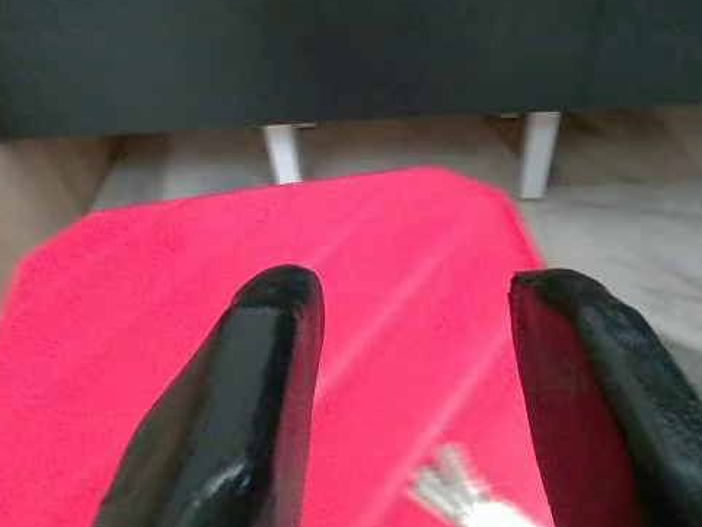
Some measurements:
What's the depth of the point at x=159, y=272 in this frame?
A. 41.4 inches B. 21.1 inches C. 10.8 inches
C

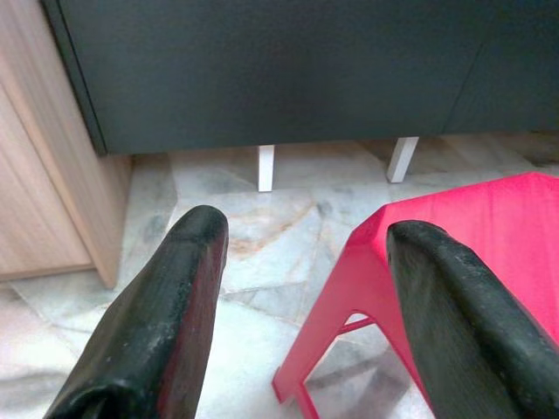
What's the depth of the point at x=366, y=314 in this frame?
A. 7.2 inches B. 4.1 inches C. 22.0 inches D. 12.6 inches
D

